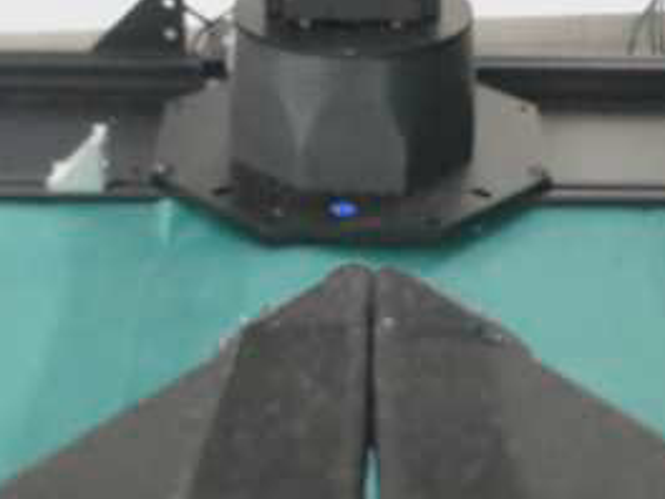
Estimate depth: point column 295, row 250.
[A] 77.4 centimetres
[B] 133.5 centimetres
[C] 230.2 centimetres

A

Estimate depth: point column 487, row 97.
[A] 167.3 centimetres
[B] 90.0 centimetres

B

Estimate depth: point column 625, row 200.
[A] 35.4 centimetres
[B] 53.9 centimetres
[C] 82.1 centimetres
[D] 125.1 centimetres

C

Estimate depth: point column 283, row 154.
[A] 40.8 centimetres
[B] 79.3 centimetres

B

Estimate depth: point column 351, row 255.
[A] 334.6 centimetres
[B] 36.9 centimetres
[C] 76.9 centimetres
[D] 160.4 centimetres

C

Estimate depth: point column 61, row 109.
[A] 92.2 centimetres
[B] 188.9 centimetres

A

